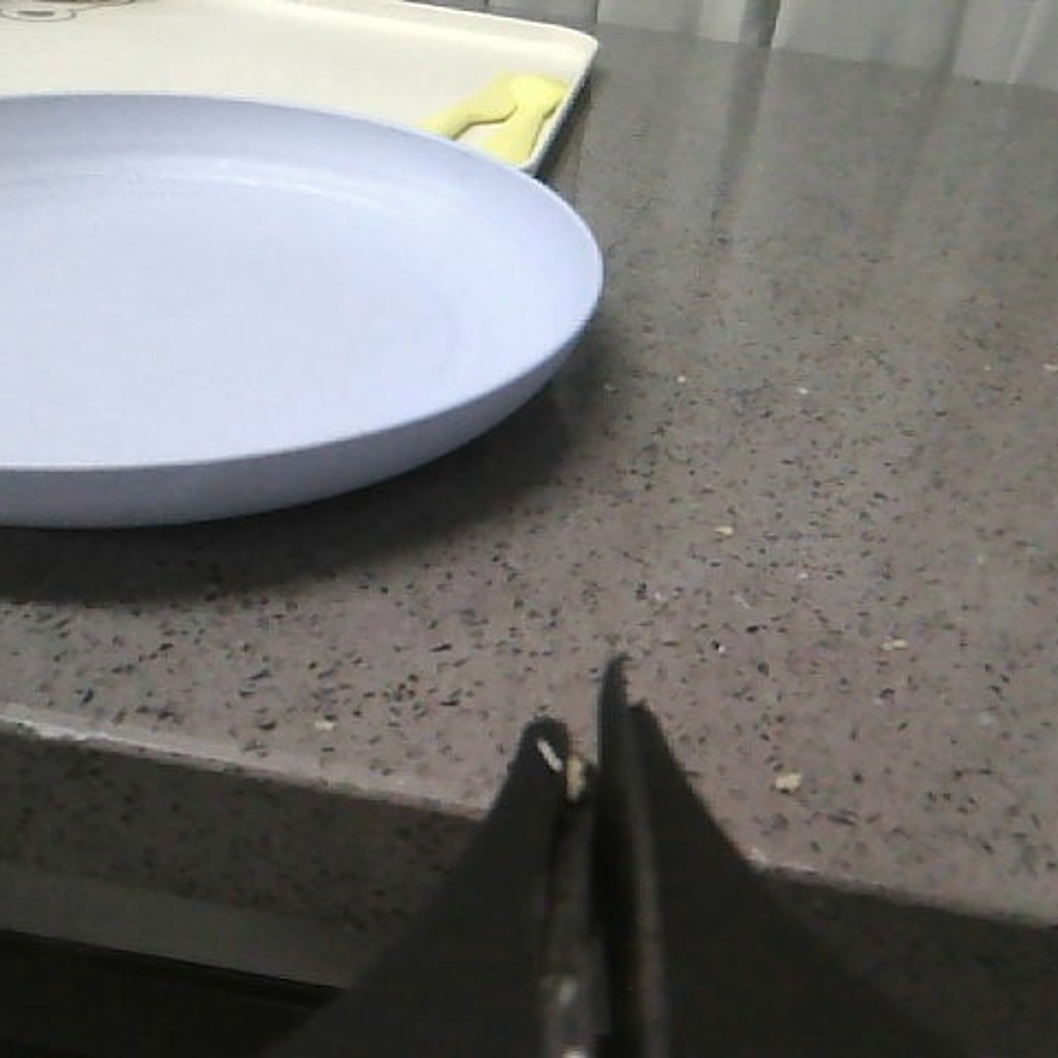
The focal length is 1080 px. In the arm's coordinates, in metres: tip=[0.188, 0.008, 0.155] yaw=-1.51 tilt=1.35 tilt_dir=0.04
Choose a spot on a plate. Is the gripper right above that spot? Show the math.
Plate: pixel (162, 309)
Where the gripper would land: (568, 1055)
Gap right in the image ≈ -0.112 m
Gap up in the image ≈ 0.195 m
Image right, in the arm's axes = (cos(yaw), sin(yaw)) = (cos(-1.51), sin(-1.51)) = (0.061, -0.998)
Image up, in the arm's axes = (-sin(yaw), cos(yaw)) = (0.998, 0.061)
Move = gap right × image right + gap up × image up = -0.112 × (0.061, -0.998) + 0.195 × (0.998, 0.061) = (0.188, 0.124) m
Goal = tip + move = (0.188, 0.008) + (0.188, 0.124) = (0.376, 0.132) m
Distance to move = √(0.188² + 0.124²) = 0.225 m
Lined up (within 0.02 m)? 0.225 ≥ 0.02, so no
